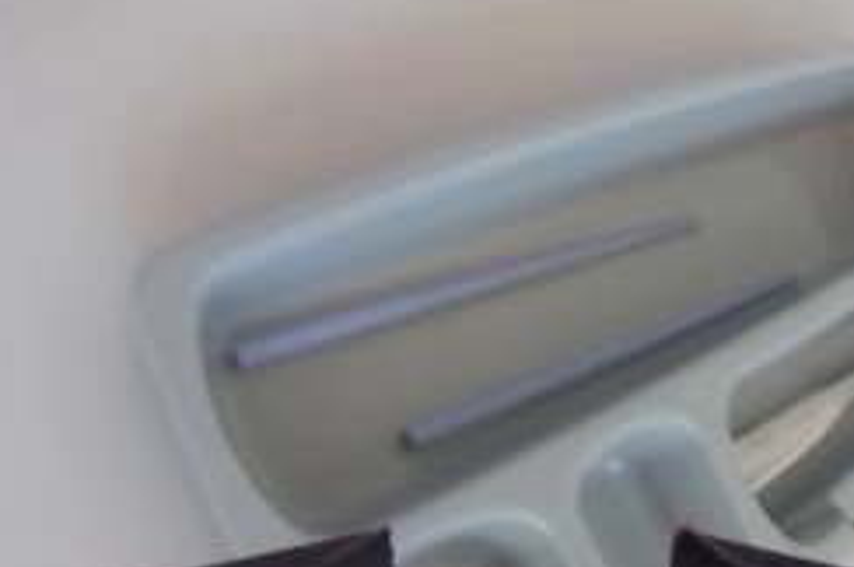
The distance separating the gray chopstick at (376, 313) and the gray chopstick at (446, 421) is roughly 4 cm.
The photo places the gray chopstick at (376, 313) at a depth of 23 cm.
